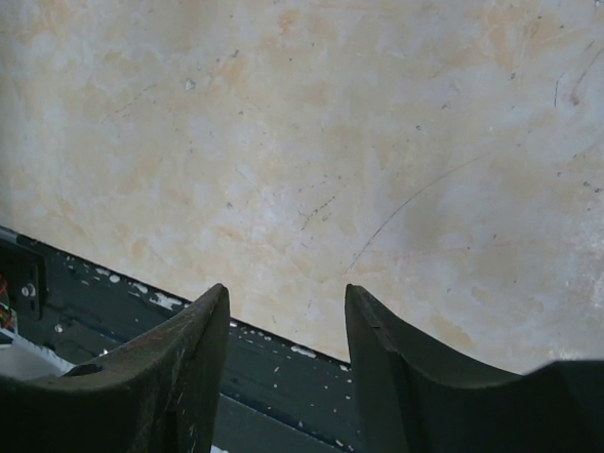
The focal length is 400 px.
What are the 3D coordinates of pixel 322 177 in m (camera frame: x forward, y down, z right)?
(0.254, -0.030, 0.013)

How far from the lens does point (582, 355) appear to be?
0.206 meters

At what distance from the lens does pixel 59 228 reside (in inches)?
14.98

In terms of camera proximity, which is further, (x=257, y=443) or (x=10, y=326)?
(x=10, y=326)

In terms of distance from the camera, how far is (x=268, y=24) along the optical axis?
252mm

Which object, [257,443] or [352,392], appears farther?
[257,443]

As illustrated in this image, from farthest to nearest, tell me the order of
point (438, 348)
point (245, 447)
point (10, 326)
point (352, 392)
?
1. point (10, 326)
2. point (245, 447)
3. point (352, 392)
4. point (438, 348)

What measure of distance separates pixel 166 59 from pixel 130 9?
50 millimetres

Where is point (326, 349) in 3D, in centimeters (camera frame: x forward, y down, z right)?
(27.4, 8.5, 1.7)

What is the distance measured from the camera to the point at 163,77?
11.63 inches

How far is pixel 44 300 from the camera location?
403 millimetres

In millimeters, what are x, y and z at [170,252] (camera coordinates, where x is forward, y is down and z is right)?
(322, 21, -106)

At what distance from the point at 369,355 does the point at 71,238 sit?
36.2cm

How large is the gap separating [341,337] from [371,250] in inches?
2.54

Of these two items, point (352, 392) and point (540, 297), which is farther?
point (352, 392)

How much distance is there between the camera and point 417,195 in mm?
230

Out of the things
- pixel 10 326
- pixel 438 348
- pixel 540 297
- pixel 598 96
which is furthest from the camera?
pixel 10 326

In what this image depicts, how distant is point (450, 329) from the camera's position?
0.768 ft

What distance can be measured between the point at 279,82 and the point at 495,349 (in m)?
0.205

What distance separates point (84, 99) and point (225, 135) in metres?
0.147

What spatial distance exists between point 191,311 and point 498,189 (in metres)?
0.173

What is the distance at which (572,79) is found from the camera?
0.190 metres

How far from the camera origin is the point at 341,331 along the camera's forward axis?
26.6 centimetres
